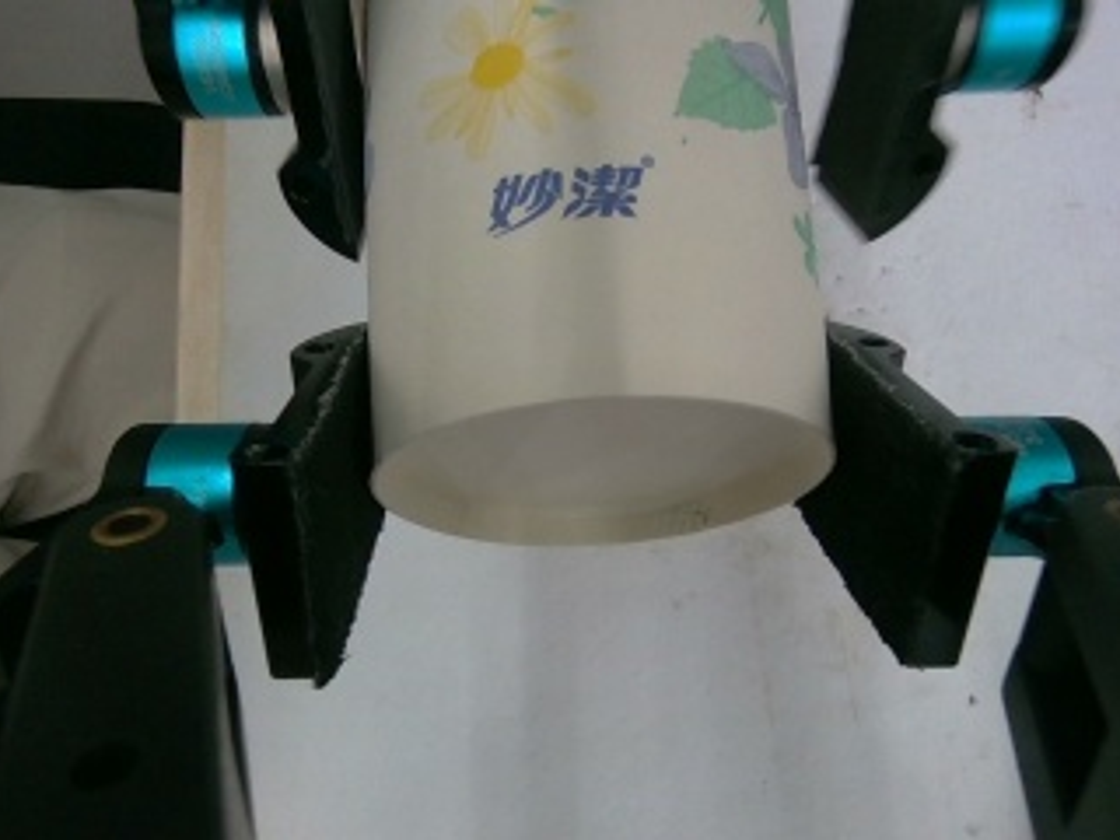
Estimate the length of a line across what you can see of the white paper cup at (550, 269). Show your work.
Actual size ≈ 4.7 cm
Endpoints: (373, 275), (810, 262)
Size in the image = sqrt((810 - 373)^2 + (275 - 262)^2) = 437 px
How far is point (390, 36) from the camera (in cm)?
9.3
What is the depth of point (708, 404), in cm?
7.2
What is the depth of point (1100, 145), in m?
0.25
